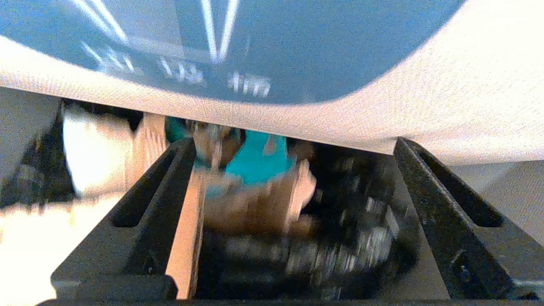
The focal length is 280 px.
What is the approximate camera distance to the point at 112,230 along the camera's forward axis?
2.96 inches

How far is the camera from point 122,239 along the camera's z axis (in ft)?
0.237

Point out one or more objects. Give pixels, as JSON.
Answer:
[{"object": "blue sticker", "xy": [254, 47]}]

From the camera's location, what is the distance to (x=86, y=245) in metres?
0.070

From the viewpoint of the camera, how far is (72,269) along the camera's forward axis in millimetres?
64
